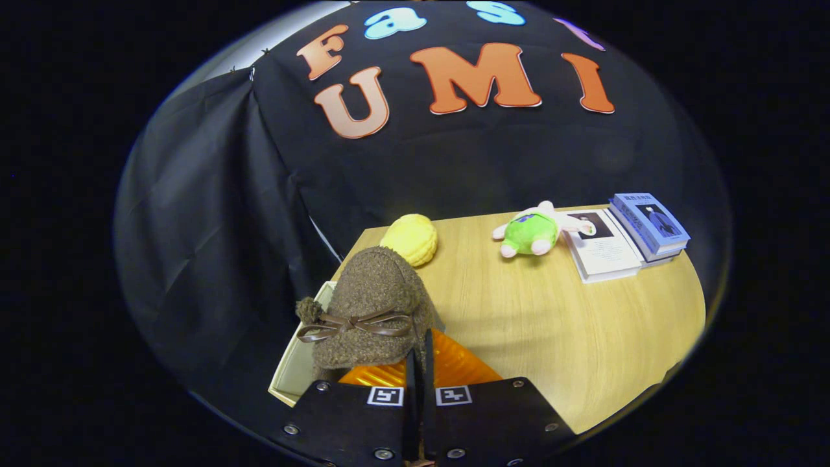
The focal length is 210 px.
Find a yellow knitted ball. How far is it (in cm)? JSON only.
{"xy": [411, 239], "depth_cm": 52.4}
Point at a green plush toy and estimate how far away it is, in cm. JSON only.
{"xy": [535, 229], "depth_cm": 40.3}
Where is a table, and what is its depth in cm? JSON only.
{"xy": [550, 324], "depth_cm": 31.8}
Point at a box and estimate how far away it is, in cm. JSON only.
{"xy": [294, 369], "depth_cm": 24.1}
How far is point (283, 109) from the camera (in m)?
0.614
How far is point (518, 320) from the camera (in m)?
0.353
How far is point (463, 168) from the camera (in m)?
0.686
